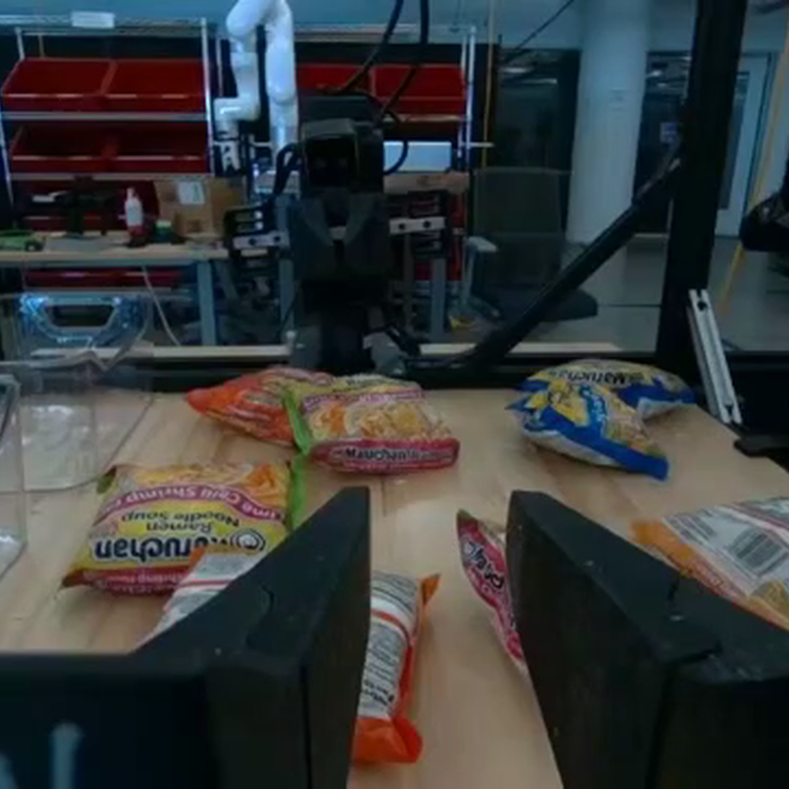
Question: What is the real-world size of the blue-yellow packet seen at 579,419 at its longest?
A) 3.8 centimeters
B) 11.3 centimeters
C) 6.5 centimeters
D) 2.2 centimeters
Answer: B)

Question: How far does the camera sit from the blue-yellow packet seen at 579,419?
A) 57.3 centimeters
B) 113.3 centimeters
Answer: A)

